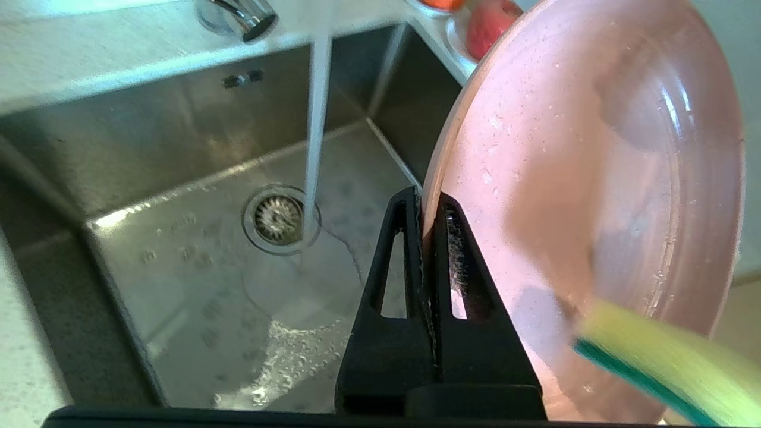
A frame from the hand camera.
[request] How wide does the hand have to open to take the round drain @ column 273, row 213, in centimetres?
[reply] 8.4 cm
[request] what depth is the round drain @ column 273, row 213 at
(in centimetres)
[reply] 56.2 cm
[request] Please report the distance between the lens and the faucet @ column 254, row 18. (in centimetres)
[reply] 37.8 cm
